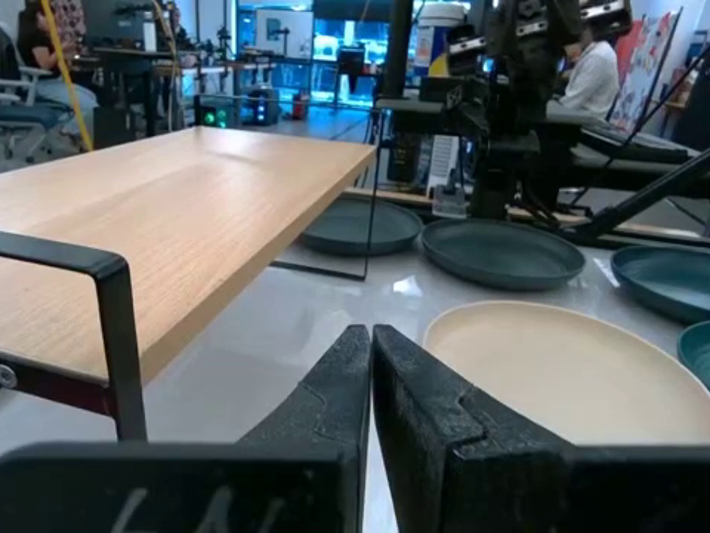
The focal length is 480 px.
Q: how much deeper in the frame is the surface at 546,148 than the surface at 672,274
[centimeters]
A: By about 43.9 centimeters.
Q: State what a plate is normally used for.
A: A plate is normally used for serving or holding food.
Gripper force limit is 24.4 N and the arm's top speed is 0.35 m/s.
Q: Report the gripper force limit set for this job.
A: 24.4 N
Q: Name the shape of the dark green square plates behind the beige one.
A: They're round, not square.
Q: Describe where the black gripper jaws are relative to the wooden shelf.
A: The black gripper jaws are to the right of the wooden shelf.
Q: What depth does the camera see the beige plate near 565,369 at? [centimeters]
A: Estimated at 39.8 centimeters.
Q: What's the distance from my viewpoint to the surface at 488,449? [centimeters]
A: Close to 5.7 centimeters.
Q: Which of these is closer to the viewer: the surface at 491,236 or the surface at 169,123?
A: That's the surface at 491,236.
